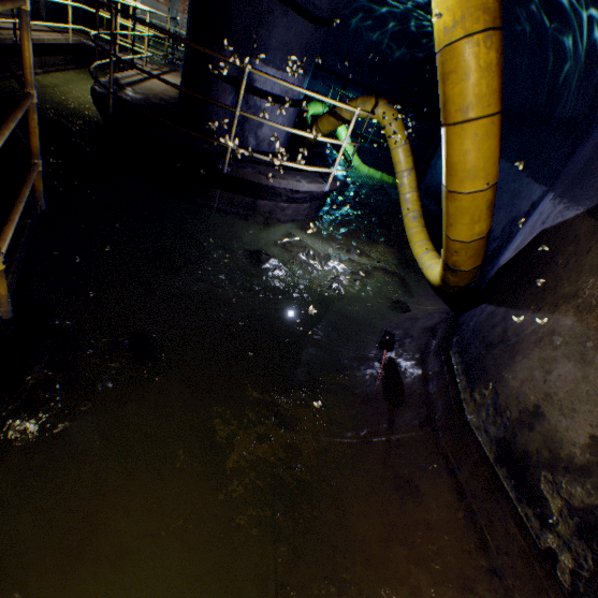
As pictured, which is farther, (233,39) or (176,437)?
(233,39)

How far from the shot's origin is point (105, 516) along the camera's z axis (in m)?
2.02

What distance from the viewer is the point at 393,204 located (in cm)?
1001

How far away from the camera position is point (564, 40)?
5697 mm

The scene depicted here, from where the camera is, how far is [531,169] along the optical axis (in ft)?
20.4

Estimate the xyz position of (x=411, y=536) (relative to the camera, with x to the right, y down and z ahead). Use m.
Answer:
(0.76, 1.60, 2.26)

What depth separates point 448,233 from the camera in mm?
3257

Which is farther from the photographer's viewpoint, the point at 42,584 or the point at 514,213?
the point at 514,213

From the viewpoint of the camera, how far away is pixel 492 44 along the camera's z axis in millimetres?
2373

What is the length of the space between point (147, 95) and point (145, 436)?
693 cm

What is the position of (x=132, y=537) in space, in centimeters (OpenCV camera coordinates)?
(-98, 141, 198)

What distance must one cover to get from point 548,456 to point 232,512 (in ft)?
6.74

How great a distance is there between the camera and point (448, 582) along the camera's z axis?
205cm

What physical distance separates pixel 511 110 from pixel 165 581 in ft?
32.1

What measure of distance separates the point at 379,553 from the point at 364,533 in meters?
0.14

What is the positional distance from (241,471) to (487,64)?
3.36m

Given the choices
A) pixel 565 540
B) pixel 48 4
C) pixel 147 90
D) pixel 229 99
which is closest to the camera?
pixel 565 540

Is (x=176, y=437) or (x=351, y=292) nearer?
(x=176, y=437)

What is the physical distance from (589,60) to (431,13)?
6.42 meters

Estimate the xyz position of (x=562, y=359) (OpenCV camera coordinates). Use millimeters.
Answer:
(1664, 384, 2160)

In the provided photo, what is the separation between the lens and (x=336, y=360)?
12.0 ft

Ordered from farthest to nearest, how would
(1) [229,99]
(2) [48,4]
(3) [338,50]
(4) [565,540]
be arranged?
(3) [338,50]
(2) [48,4]
(1) [229,99]
(4) [565,540]

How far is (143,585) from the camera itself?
6.00 feet
